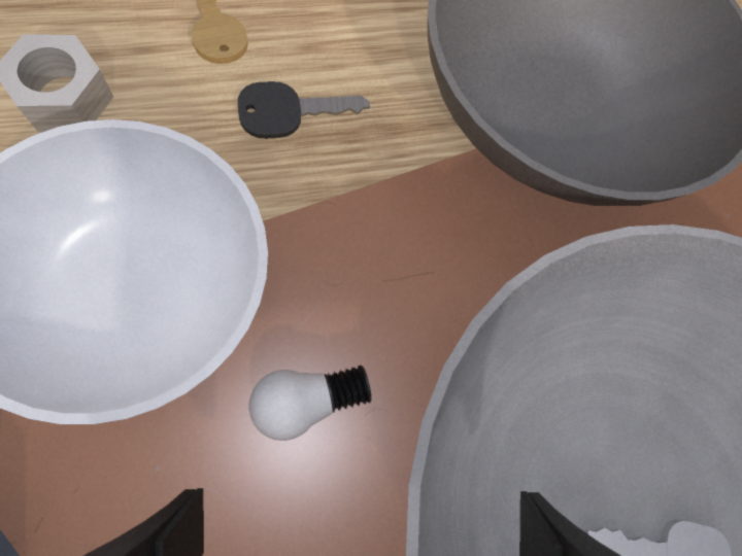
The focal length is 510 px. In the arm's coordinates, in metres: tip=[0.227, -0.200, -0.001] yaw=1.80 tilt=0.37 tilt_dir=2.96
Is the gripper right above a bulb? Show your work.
Bulb: at (304, 400)
Going straight down, the gripper lands at: (345, 503)
Offset right in the picture: about -0.016 m
Offset up in the picture: about 0.033 m
Picture right, in the arm's axes = (cos(yaw), sin(yaw)) = (cos(1.80), sin(1.80)) = (-0.227, 0.974)
Picture up, in the arm's axes = (-sin(yaw), cos(yaw)) = (-0.974, -0.227)
Move = offset right * picture right + offset up * picture up = -0.016 * (-0.227, 0.974) + 0.033 * (-0.974, -0.227) = (-0.029, -0.023) m
Target = tip + move = (0.227, -0.200) + (-0.029, -0.023) = (0.198, -0.223) m
Length of the move = sqrt((-0.029)^2 + (-0.023)^2) = 0.037 m
Lined up (within 0.02 m)? 0.037 >= 0.02, so no
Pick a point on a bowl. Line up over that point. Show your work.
Bowl: at (592, 397)
Going straight down, the gripper lands at: (345, 503)
Offset right in the picture: about 0.094 m
Offset up in the picture: about 0.038 m
Picture right, in the arm's axes = (cos(yaw), sin(yaw)) = (cos(1.80), sin(1.80)) = (-0.227, 0.974)
Picture up, in the arm's axes = (-sin(yaw), cos(yaw)) = (-0.974, -0.227)
Move = offset right * picture right + offset up * picture up = 0.094 * (-0.227, 0.974) + 0.038 * (-0.974, -0.227) = (-0.058, 0.083) m
Target = tip + move = (0.227, -0.200) + (-0.058, 0.083) = (0.169, -0.117) m
Length of the move = sqrt((-0.058)^2 + 0.083^2) = 0.101 m
Lined up before moving (within 0.02 m)? 0.101 >= 0.02, so no
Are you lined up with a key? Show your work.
Key: at (670, 543)
Going straight down, the gripper lands at: (345, 503)
Offset right in the picture: about 0.114 m
Offset up in the picture: about -0.013 m
Picture right, in the arm's axes = (cos(yaw), sin(yaw)) = (cos(1.80), sin(1.80)) = (-0.227, 0.974)
Picture up, in the arm's axes = (-sin(yaw), cos(yaw)) = (-0.974, -0.227)
Move = offset right * picture right + offset up * picture up = 0.114 * (-0.227, 0.974) + (-0.013) * (-0.974, -0.227) = (-0.013, 0.114) m
Target = tip + move = (0.227, -0.200) + (-0.013, 0.114) = (0.214, -0.086) m
Length of the move = sqrt((-0.013)^2 + 0.114^2) = 0.115 m
Lined up (within 0.02 m)? 0.115 >= 0.02, so no
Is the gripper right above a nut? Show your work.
Nut: at (47, 66)
Going straight down, the gripper lands at: (345, 503)
Offset right in the picture: about -0.123 m
Offset up in the picture: about 0.162 m
Picture right, in the arm's axes = (cos(yaw), sin(yaw)) = (cos(1.80), sin(1.80)) = (-0.227, 0.974)
Picture up, in the arm's axes = (-sin(yaw), cos(yaw)) = (-0.974, -0.227)
Move = offset right * picture right + offset up * picture up = -0.123 * (-0.227, 0.974) + 0.162 * (-0.974, -0.227) = (-0.130, -0.157) m
Target = tip + move = (0.227, -0.200) + (-0.130, -0.157) = (0.097, -0.357) m
Length of the move = sqrt((-0.130)^2 + (-0.157)^2) = 0.204 m
Lined up (within 0.02 m)? 0.204 >= 0.02, so no
